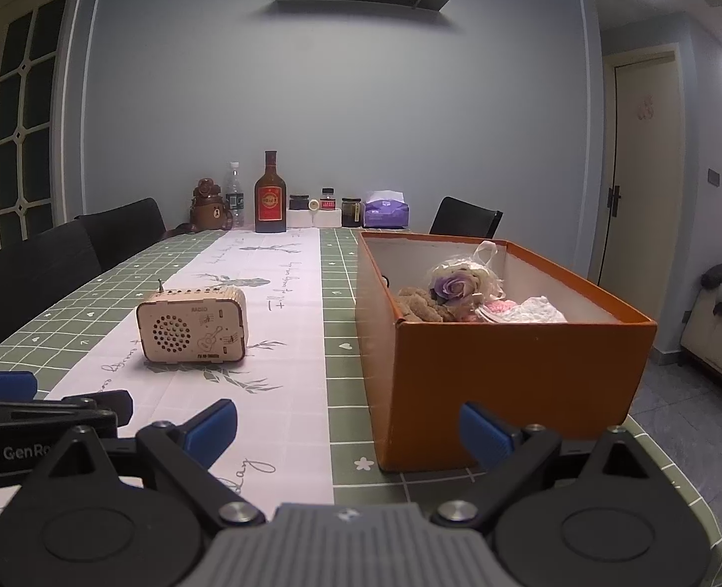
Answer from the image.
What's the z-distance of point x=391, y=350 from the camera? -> 0.223 m
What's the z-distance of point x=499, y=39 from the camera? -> 1.140 m
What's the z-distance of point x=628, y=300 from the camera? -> 2.230 m
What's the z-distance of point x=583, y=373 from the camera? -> 0.224 m
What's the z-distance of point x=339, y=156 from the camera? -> 1.239 m
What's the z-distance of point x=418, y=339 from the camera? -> 0.206 m
